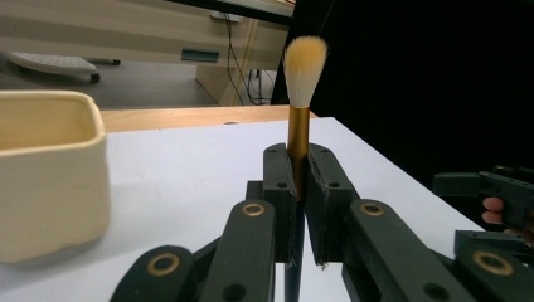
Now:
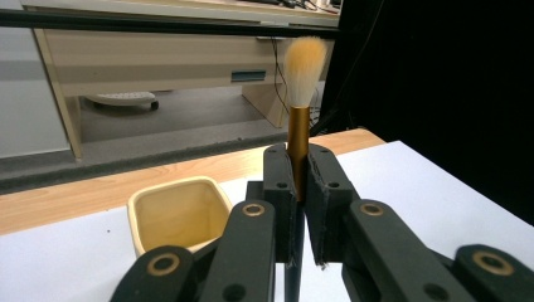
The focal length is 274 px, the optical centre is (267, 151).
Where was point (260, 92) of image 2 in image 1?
[213, 76]
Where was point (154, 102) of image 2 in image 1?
[94, 74]
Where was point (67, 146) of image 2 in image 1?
out of view
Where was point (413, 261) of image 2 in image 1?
on the gripper
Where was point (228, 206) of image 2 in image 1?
[94, 122]
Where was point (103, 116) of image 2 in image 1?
[30, 83]
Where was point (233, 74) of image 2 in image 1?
[184, 52]
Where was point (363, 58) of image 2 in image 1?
hidden
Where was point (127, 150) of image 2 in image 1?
hidden
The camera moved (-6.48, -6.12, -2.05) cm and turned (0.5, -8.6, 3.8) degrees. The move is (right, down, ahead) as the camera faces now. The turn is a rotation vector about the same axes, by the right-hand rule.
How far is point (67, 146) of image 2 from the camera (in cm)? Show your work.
Match in image 1: out of view, so can't triangulate
Estimated depth ≈ 124.5 cm
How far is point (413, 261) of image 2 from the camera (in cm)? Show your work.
Match in image 1: it moves with the camera, so can't triangulate
Estimated depth ≈ 5.3 cm
